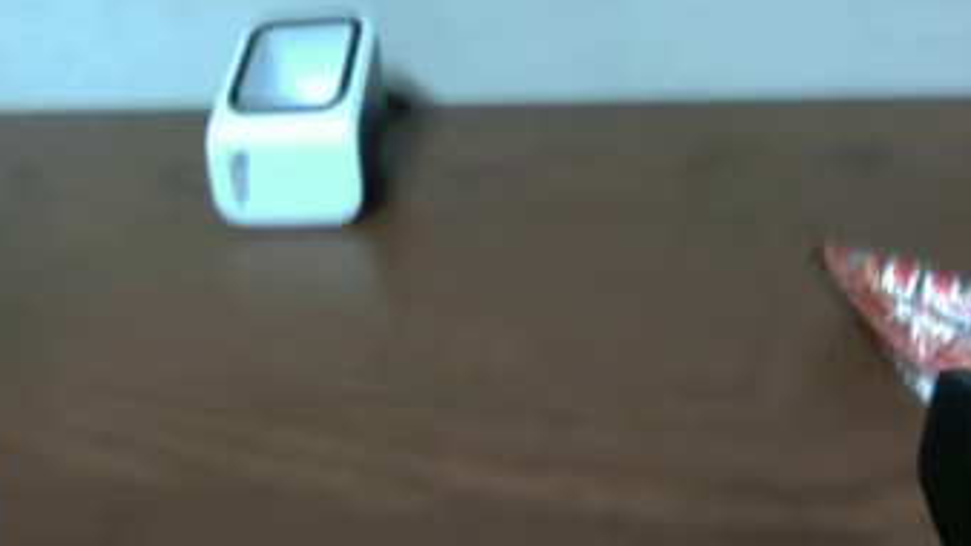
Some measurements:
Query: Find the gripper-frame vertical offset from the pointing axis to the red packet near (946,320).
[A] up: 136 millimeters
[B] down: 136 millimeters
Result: B
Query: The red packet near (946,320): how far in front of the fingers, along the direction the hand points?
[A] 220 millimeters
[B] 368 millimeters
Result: A
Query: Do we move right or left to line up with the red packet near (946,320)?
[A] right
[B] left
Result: A
